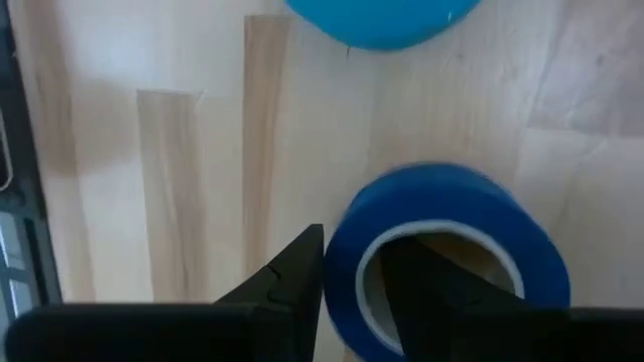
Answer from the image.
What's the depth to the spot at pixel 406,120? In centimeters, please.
9.9 cm

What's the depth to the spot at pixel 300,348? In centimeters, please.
6.3 cm

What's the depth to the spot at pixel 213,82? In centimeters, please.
11.2 cm

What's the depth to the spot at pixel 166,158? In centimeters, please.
12.5 cm

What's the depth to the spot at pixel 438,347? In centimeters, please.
6.4 cm

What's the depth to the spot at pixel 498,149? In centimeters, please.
9.5 cm

